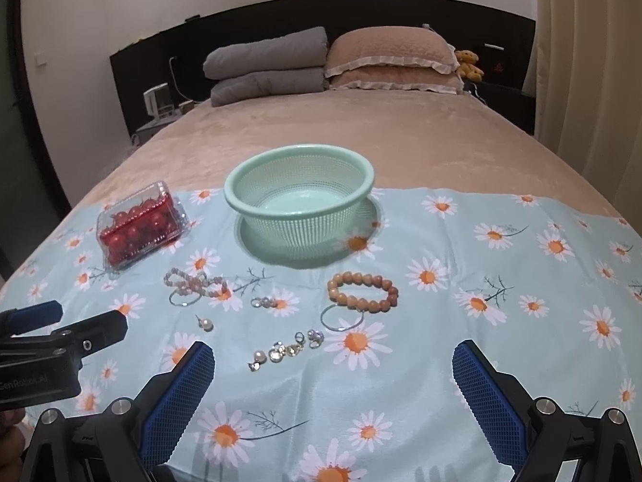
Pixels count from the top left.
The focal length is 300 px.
> Would you mind estimating how wide the mint green perforated basket is in centimeters? Number only.
18.1
> Determine the distance from the mint green perforated basket at (296, 195) to the pale blue daisy-print cloth at (564, 298). Give it in centimeters. Number only.
43.9
> How far is the pale blue daisy-print cloth from where the picture was taken in centimeters? Number only.
28.4
